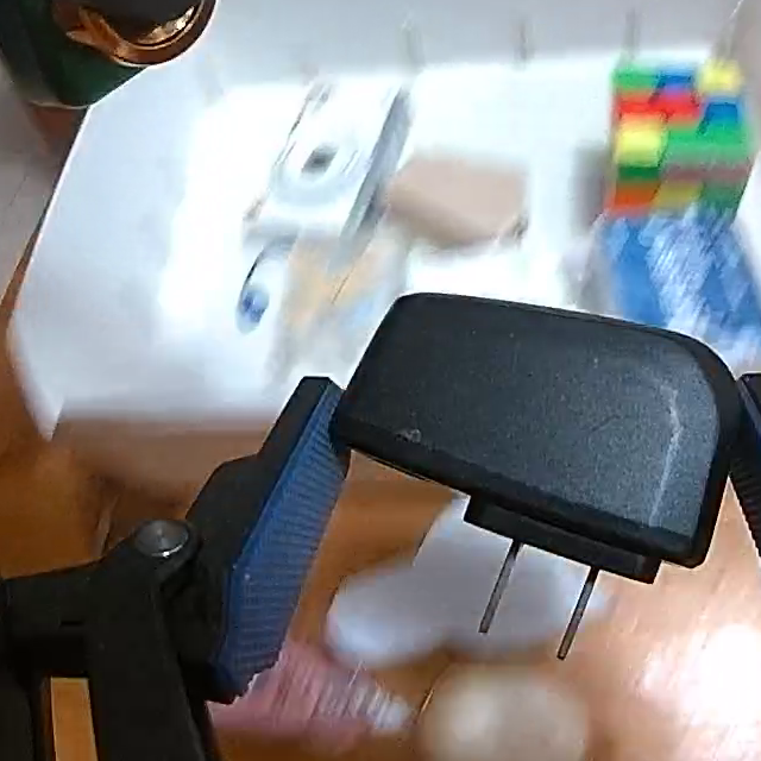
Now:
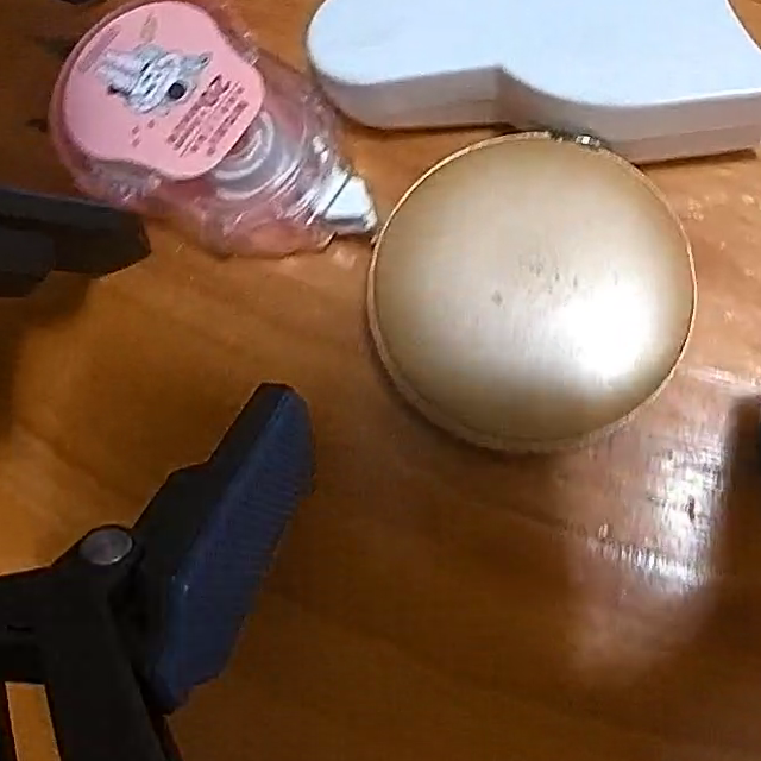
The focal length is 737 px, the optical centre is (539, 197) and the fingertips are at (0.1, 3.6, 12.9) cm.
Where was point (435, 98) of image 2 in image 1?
[413, 648]
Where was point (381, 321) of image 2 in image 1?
out of view
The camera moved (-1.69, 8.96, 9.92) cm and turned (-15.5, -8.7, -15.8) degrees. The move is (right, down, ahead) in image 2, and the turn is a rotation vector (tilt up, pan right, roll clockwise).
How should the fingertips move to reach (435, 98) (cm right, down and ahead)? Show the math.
Match in image 1: (413, 648)
Lens distortion: too large to triangulate
Depth ≈ 13.0 cm
Right of the camera = (x - centre x) · depth / focal length = (435 - 539) · 13.0 / 737 = -1.8 cm
Down from the camera = (y - centre y) · depth / focal length = (98 - 197) · 13.0 / 737 = -1.7 cm
Offset = (right, down, depth) - fingertips = (-1.8, -1.7, 13.0) - (0.1, 3.6, 12.9) = (-1.9, -5.3, 0.1) cm
Between the fingers? no
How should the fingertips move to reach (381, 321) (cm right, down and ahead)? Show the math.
Match in image 1: out of view, so can't triangulate
Depth ≈ 11.3 cm
Right of the camera = (x - centre x) · depth / focal length = (381 - 539) · 11.3 / 737 = -2.4 cm
Down from the camera = (y - centre y) · depth / focal length = (321 - 197) · 11.3 / 737 = 1.9 cm
Offset = (right, down, depth) - fingertips = (-2.4, 1.9, 11.3) - (0.1, 3.6, 12.9) = (-2.5, -1.7, -1.6) cm
Between the fingers? no
